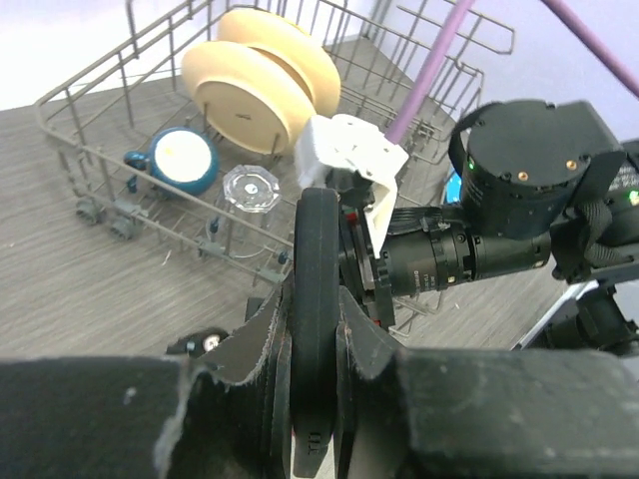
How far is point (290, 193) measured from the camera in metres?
0.61

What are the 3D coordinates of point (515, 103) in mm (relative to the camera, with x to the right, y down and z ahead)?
(99, -70, 197)

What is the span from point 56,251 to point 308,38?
40.3 cm

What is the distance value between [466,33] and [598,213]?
29.08 inches

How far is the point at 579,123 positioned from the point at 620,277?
0.361ft

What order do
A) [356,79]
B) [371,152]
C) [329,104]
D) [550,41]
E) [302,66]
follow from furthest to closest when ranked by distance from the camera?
[356,79]
[550,41]
[329,104]
[302,66]
[371,152]

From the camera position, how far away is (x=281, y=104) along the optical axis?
1.508ft

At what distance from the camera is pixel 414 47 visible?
0.89m

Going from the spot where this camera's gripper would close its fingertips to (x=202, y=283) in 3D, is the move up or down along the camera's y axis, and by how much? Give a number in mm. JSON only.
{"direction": "down", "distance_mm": 36}

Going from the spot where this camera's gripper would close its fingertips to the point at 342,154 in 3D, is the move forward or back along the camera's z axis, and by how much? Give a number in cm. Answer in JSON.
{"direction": "forward", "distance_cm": 4.2}

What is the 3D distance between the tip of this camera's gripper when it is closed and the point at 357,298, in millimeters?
113

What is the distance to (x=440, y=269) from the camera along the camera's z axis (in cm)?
24.7

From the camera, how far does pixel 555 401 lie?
32mm

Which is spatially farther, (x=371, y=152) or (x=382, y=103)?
(x=382, y=103)

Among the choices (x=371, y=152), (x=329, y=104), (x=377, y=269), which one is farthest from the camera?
(x=329, y=104)

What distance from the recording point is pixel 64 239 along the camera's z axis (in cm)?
48.2

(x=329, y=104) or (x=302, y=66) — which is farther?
(x=329, y=104)

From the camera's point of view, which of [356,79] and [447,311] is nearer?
[447,311]

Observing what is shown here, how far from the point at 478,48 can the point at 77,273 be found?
833mm

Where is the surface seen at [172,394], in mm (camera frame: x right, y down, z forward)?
(-12, 12, 32)

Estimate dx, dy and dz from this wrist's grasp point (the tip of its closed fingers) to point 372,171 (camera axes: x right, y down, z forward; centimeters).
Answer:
(2.8, -5.2, 3.9)

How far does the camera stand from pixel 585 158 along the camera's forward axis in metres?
0.18

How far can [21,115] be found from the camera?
1.839 ft

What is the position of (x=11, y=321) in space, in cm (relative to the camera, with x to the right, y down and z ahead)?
(-33.3, 8.7, 41.8)

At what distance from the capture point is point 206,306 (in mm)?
486

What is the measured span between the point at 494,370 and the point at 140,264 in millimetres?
518

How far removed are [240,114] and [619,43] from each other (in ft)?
2.06
